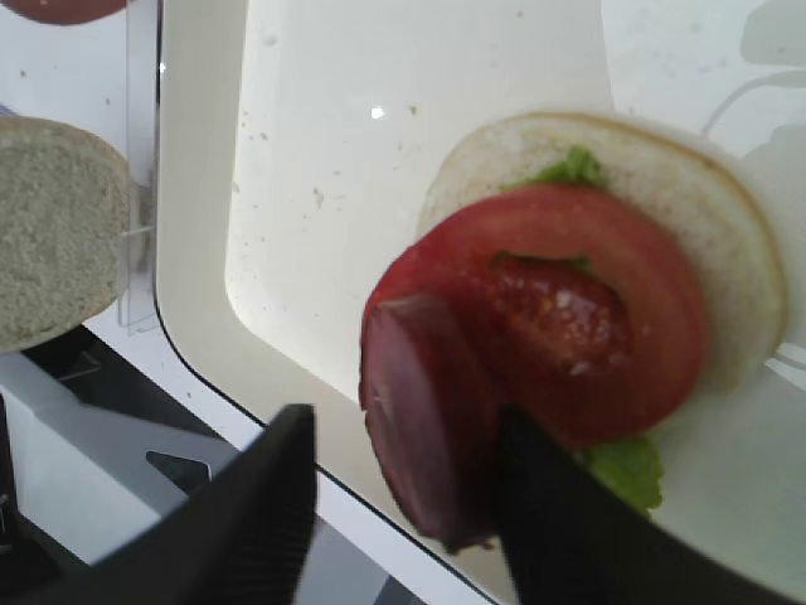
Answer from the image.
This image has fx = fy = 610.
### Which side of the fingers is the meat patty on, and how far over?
right by 0.004 meters

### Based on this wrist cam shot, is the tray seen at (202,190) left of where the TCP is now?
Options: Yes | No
Yes

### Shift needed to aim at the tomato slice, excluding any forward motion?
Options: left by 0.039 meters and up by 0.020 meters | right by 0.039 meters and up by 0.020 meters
right by 0.039 meters and up by 0.020 meters

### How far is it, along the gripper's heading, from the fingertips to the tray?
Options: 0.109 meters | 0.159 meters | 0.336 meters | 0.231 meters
0.109 meters

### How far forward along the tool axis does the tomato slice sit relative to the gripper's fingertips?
0.015 meters

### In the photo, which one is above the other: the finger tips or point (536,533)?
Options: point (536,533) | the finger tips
the finger tips

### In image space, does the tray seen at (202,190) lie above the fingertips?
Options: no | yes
yes

